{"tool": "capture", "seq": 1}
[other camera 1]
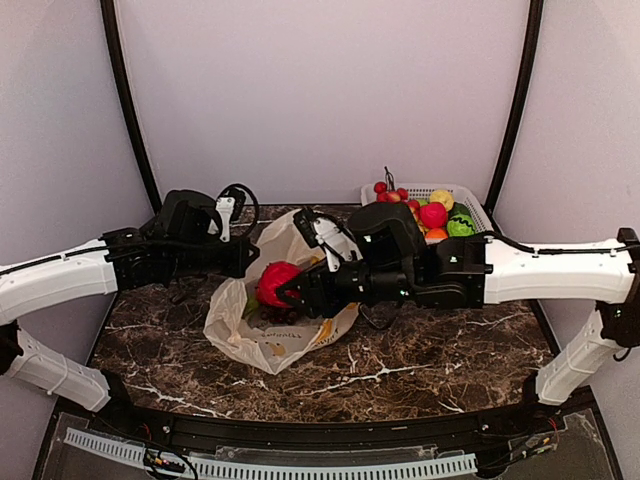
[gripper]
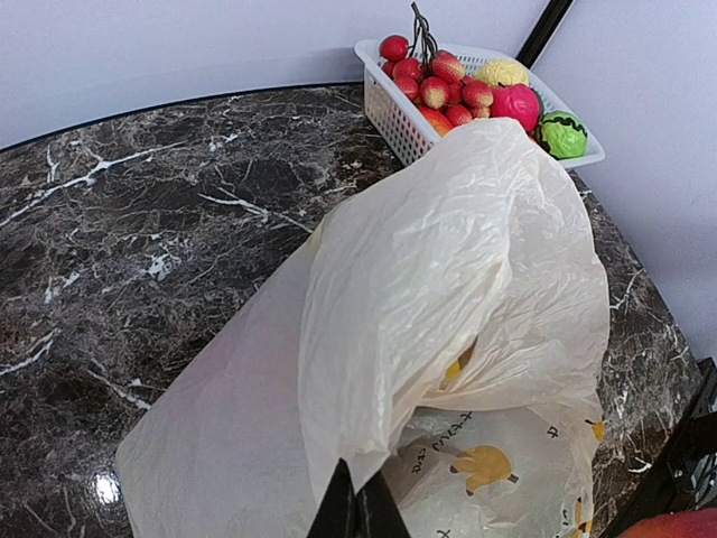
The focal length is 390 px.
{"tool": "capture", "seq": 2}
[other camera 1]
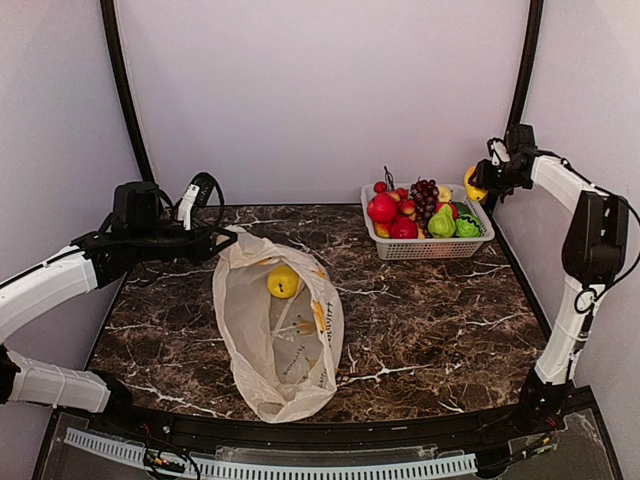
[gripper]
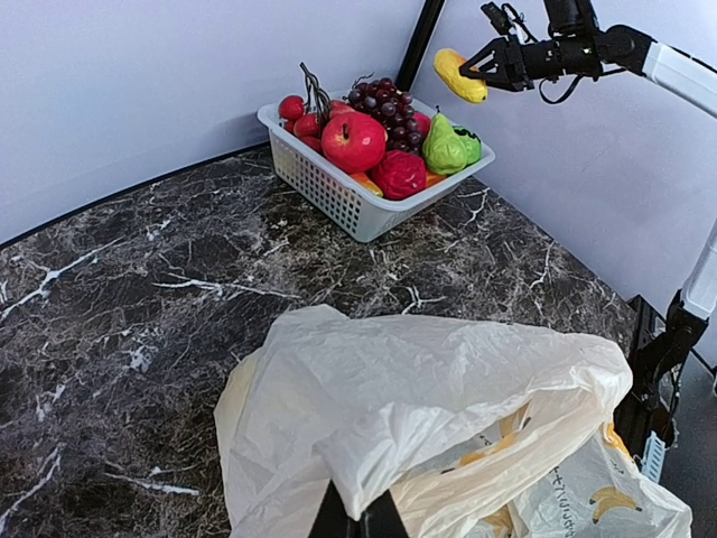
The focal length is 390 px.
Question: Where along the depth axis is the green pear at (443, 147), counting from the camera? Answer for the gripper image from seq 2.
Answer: 0.505 m

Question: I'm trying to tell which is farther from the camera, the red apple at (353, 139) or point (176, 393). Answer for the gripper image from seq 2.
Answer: the red apple at (353, 139)

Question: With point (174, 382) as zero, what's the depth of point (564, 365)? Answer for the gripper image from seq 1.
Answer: -0.098 m

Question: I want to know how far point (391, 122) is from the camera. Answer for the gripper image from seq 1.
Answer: 0.453 m

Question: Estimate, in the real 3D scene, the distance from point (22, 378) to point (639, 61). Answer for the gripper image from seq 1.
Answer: 0.981 m

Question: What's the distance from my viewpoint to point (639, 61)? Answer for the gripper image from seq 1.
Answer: 0.491 m

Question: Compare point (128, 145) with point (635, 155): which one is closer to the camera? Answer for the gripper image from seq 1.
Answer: point (128, 145)

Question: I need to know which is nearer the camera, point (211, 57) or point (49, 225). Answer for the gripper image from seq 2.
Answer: point (49, 225)

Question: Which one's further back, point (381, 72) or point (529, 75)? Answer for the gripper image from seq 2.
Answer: point (381, 72)

